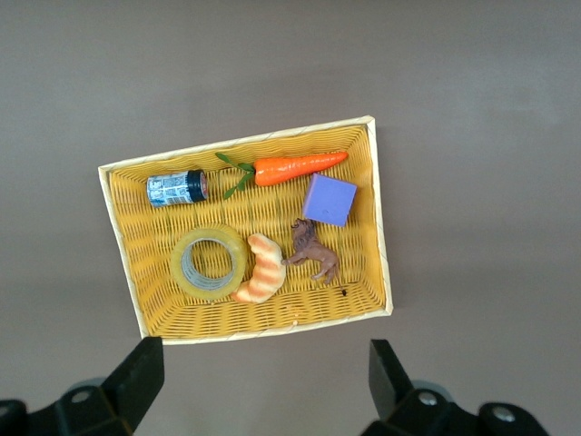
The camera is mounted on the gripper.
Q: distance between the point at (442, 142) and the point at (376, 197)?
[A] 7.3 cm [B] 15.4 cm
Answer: [B] 15.4 cm
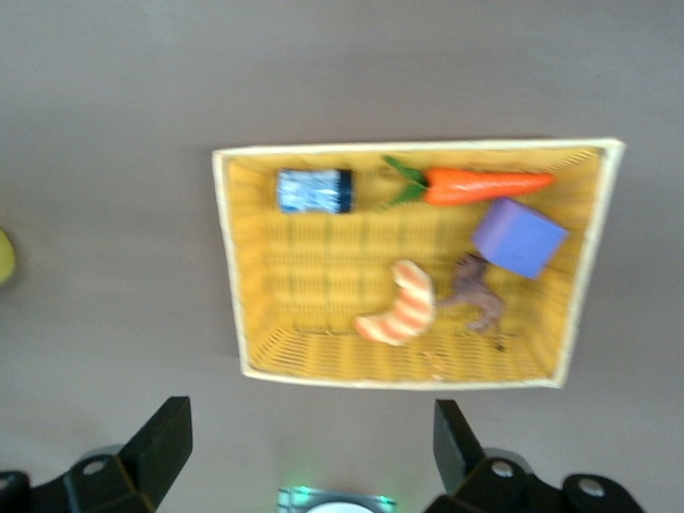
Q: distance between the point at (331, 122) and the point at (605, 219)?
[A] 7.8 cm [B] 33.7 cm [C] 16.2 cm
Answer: [B] 33.7 cm
